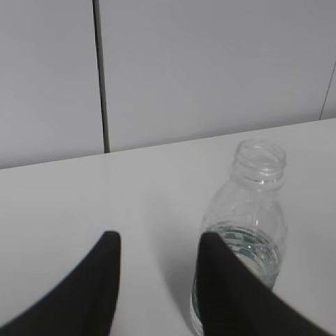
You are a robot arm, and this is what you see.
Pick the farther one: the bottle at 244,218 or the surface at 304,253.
The surface at 304,253.

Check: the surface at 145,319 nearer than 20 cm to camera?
No.

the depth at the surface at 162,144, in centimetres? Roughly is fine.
Roughly 56 cm.

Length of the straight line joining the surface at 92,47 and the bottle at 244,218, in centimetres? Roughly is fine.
Roughly 32 cm.

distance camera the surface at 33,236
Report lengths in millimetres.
Roughly 375 mm.

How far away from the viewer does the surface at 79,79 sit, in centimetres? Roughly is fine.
Roughly 45 cm.

